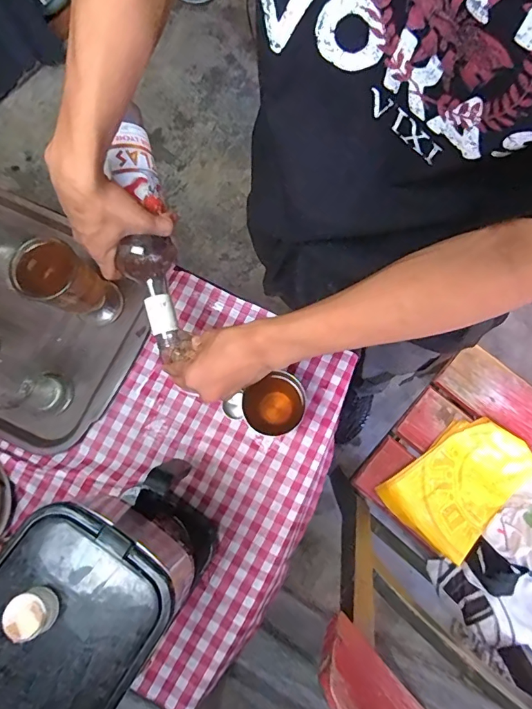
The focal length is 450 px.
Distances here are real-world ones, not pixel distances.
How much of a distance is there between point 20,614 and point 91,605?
45mm

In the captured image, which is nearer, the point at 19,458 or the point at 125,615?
the point at 125,615

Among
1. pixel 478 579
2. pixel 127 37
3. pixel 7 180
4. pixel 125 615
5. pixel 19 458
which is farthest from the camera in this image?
pixel 7 180

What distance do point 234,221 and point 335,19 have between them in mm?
1165

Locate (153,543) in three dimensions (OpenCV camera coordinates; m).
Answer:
(-0.125, 0.212, 0.515)

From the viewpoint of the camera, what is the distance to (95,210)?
43.0 cm

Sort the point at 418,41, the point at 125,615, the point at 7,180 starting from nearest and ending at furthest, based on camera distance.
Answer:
the point at 418,41
the point at 125,615
the point at 7,180

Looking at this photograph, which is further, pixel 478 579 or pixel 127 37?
pixel 478 579

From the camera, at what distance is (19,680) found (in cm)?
32.5

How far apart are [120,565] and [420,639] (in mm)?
1109

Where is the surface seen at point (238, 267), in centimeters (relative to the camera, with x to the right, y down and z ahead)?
(-8.1, -26.6, 135.9)

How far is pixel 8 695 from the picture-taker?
0.32m

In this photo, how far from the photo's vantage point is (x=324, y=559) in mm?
1217

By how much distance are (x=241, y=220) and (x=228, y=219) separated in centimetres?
3.9

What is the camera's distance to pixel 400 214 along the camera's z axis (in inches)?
13.47

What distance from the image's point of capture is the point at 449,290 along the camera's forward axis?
31.5cm

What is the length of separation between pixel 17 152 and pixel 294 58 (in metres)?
1.49

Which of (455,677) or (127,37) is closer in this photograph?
(127,37)

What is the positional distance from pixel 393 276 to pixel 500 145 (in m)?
0.12

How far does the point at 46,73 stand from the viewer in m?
1.49

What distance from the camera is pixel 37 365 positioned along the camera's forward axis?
2.032ft

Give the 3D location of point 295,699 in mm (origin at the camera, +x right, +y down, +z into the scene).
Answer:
(46, 515, 683)

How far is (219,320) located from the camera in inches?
24.93
